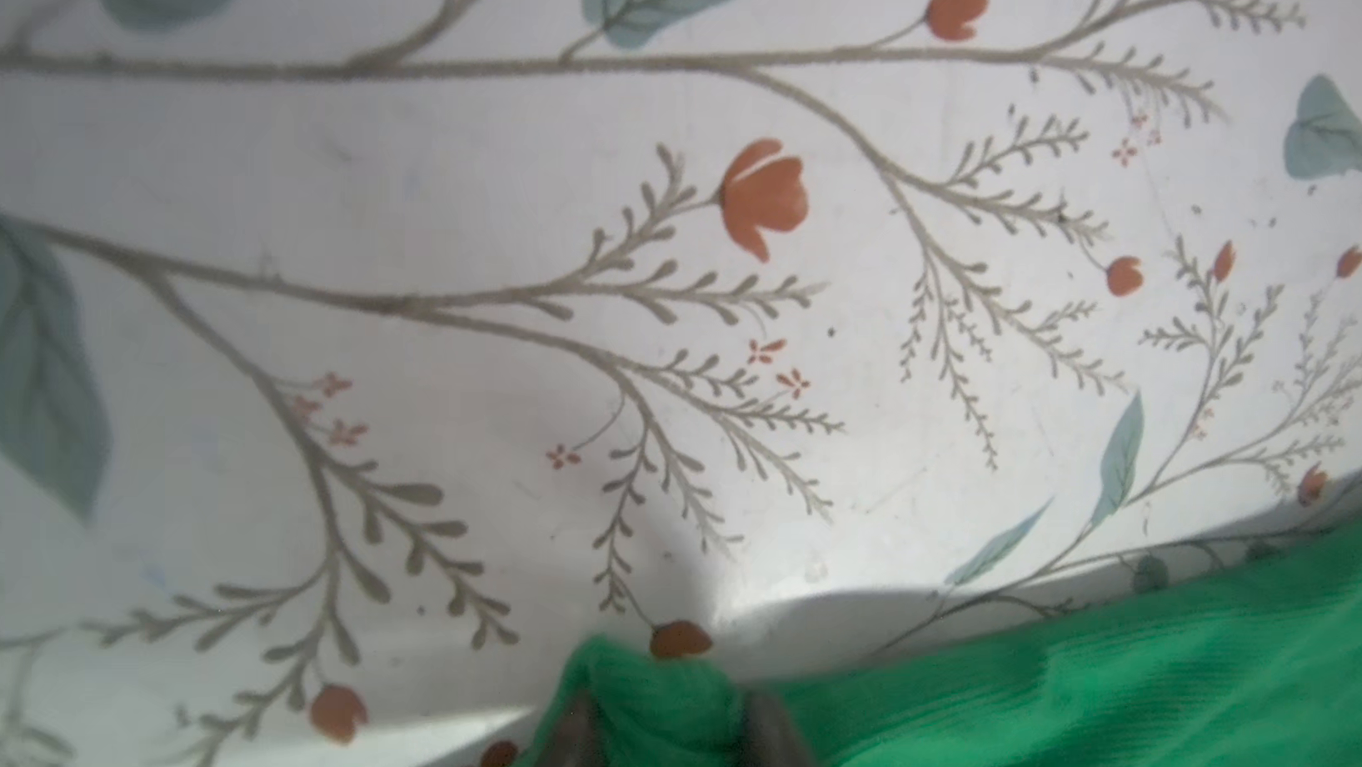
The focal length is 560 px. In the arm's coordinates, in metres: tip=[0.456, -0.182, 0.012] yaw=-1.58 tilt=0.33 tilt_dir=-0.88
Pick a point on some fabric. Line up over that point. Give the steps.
Fabric: pixel (1244, 761)
Going straight down, the gripper lands at: (673, 728)
Error right in the picture ≈ 0.176 m
Error up in the picture ≈ -0.062 m
Picture right, in the arm's axes = (cos(yaw), sin(yaw)) = (cos(-1.58), sin(-1.58)) = (-0.009, -1.000)
Picture up, in the arm's axes = (-sin(yaw), cos(yaw)) = (1.000, -0.009)
Move = error right × picture right + error up × picture up = 0.176 × (-0.009, -1.000) + (-0.062) × (1.000, -0.009) = (-0.064, -0.175) m
Goal = tip + move = (0.456, -0.182) + (-0.064, -0.175) = (0.392, -0.357) m
Length of the move = √((-0.064)² + (-0.175)²) = 0.186 m
Already lined up (within 0.02 m)? 0.186 ≥ 0.02, so no
